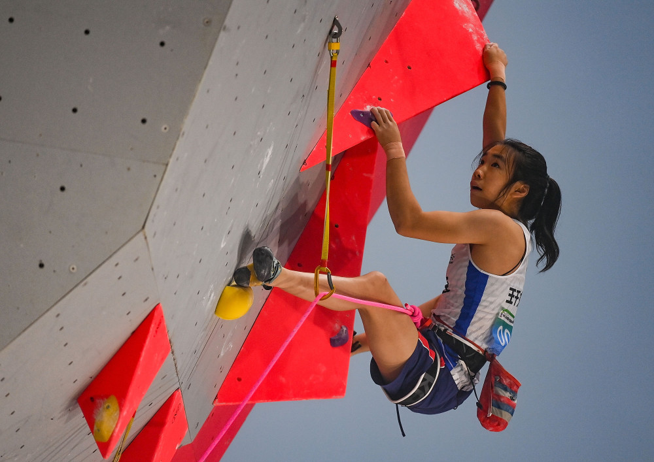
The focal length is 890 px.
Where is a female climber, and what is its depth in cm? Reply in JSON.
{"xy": [469, 270], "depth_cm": 290.5}
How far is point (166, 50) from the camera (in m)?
1.76
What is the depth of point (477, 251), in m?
2.88
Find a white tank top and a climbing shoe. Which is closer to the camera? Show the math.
White tank top: pixel (477, 300), depth ≈ 290.1 cm
Climbing shoe: pixel (265, 265), depth ≈ 244.4 cm
Compare the depths: 244.4 < 290.1
Closer: climbing shoe
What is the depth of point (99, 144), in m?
1.76
